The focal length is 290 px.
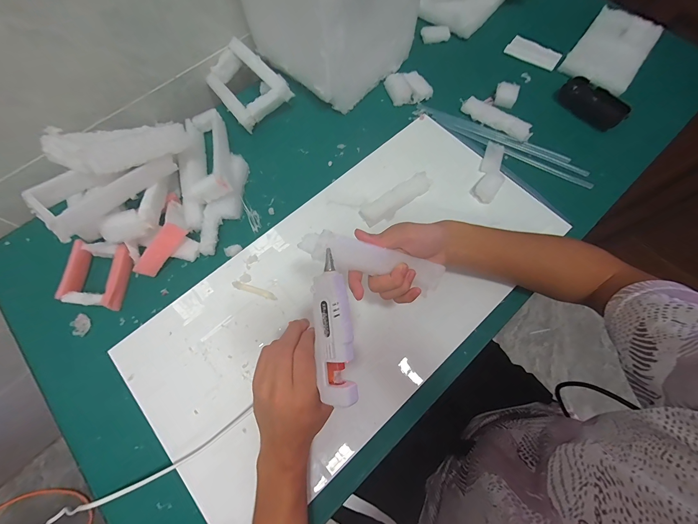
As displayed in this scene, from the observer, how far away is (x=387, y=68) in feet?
1.76

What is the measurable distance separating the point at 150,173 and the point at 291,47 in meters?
0.29

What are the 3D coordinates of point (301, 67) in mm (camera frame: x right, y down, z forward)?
(-80, -324, 488)

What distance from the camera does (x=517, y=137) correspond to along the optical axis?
492 mm

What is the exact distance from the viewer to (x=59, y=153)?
349 millimetres

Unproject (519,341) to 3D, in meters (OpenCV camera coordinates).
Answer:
(0.649, 0.301, 1.113)

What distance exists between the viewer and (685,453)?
7.63 inches

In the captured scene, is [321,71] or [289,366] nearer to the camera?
[289,366]

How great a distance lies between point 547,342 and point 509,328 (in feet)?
0.50

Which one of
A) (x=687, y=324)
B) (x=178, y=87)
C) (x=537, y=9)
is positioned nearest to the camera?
(x=687, y=324)

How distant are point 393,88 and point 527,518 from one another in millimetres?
608

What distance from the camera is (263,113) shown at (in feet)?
1.64

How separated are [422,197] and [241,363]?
13.81 inches

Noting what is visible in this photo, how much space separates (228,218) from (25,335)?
304 mm

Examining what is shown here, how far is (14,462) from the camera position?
3.236ft

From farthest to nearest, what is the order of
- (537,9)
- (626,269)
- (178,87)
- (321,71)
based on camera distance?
(537,9) → (178,87) → (321,71) → (626,269)

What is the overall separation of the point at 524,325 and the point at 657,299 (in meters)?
0.93

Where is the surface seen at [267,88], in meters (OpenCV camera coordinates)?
(-0.140, -0.297, 0.501)

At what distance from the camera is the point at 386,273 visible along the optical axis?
1.060 feet

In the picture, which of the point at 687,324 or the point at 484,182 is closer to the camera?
the point at 687,324

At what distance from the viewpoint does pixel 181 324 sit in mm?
390

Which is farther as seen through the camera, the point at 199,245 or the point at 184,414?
the point at 199,245

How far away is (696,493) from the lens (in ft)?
0.57
